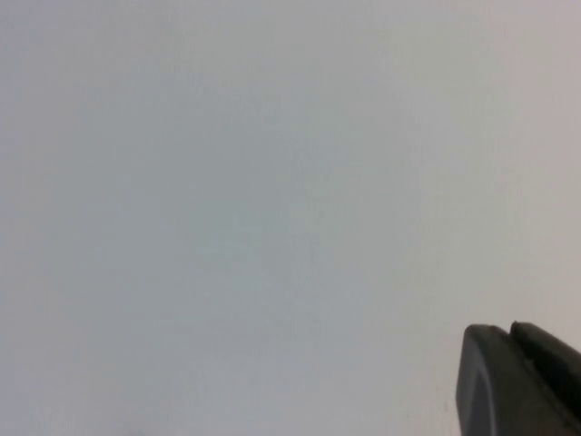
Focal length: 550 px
How far back from the lens is the spot at pixel (375, 225)? Report lengths in centimeters. Leave out the unit. Answer: 52.3
How far apart, point to point, are the spot at pixel (280, 94) and the spot at pixel (375, 225)? Report lengths in centimeters. Leave out the unit. Answer: 15.0
Find the depth of the spot at pixel (435, 344). Report lengths in centimeters. Leave out the unit. Answer: 53.7
Tell me the distance between the spot at pixel (167, 65) and the spot at pixel (51, 70). Report lengths in centimeters. Leave out the unit. Answer: 10.3
Camera distance of the spot at pixel (167, 65)? Report lengths in centimeters. Leave out the unit. Answer: 49.6
